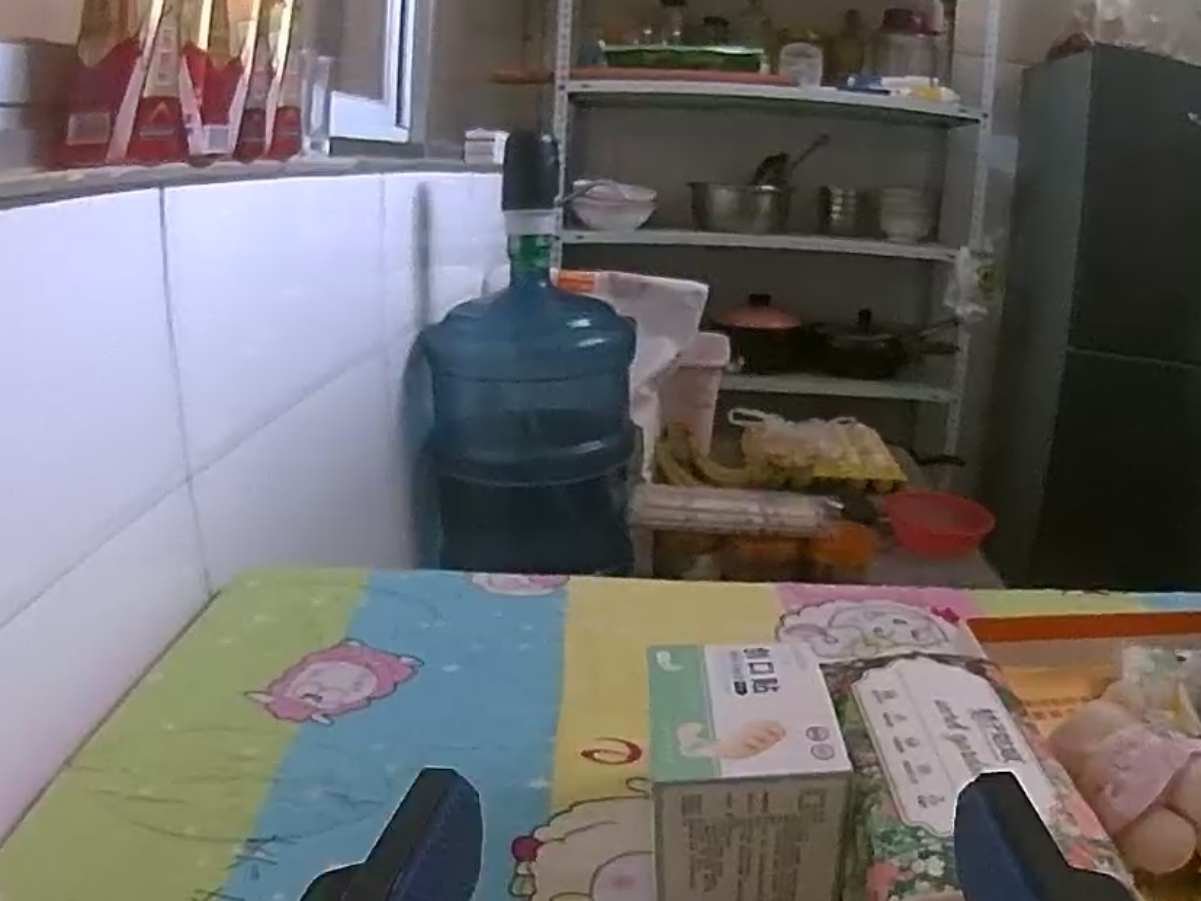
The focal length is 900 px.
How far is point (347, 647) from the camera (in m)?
0.468
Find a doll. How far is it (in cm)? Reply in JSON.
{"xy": [1136, 770], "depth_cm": 31.4}
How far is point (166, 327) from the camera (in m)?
0.469
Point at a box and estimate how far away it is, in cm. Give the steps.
Position in the image: (744, 785)
Edges: (653, 782), (852, 772)
Size in the image = sqrt((852 - 653)^2 + (782 - 772)^2) = 199 px
Physical size: about 6.5 cm
Distance = focal length * physical size / size in the image = 900 * 6.5 / 199 = 29.4 cm
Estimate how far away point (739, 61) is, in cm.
185.1
